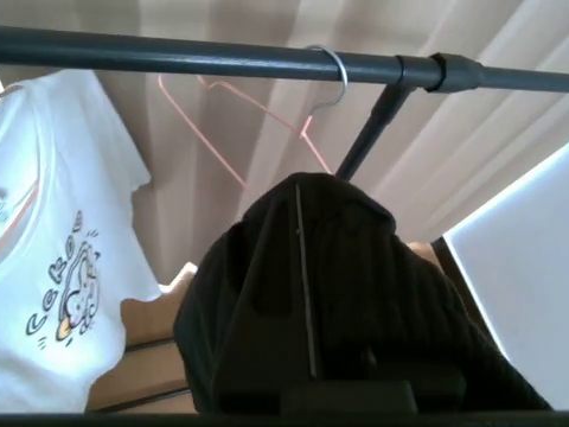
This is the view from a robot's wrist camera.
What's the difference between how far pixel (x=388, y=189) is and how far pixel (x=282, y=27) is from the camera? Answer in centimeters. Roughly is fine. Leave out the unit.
58

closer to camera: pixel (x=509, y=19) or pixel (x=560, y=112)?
pixel (x=509, y=19)

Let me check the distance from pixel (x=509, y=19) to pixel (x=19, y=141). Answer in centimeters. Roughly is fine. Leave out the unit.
75

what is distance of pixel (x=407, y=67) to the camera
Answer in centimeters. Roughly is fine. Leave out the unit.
32

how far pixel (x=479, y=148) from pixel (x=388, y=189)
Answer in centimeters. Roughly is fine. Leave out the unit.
27

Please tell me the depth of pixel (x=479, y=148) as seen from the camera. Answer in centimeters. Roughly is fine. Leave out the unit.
107

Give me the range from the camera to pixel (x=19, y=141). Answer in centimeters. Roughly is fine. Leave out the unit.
37

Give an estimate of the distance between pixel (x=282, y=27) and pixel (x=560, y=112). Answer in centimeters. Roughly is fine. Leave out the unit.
83

